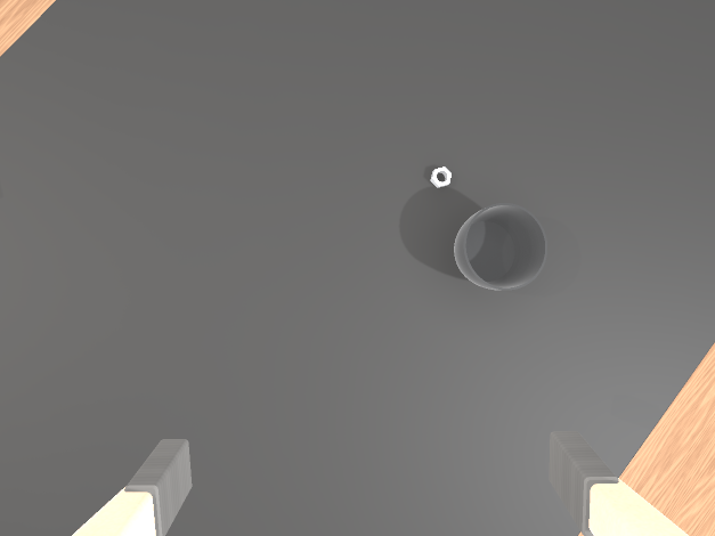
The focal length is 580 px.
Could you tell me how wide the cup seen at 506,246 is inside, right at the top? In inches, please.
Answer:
2.2 inches
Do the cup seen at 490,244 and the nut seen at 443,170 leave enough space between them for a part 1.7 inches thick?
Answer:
Nope
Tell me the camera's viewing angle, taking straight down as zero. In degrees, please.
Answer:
9 deg
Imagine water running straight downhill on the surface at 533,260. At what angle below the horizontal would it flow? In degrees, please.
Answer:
85 deg
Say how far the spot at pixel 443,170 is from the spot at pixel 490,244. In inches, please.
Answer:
2.5 inches
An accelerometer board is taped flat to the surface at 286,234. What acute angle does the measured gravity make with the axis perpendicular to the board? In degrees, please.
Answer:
0 deg
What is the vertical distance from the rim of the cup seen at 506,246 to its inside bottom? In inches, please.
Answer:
1.5 inches
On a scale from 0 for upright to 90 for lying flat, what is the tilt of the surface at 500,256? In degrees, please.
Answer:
90 deg
